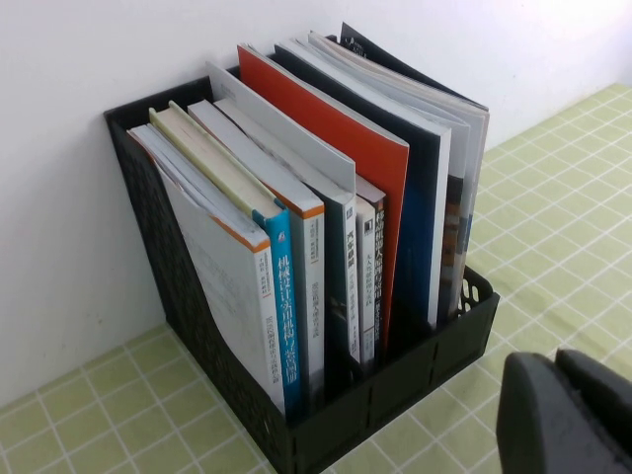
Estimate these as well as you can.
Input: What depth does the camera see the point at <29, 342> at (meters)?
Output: Around 0.585 m.
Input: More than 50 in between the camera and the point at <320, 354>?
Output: No.
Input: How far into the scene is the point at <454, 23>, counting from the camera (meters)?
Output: Around 0.720 m.
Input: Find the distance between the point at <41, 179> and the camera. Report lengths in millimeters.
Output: Around 508 mm.
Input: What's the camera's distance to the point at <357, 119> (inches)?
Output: Around 16.8 in.
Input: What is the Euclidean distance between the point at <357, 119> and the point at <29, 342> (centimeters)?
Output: Around 39.1 cm.
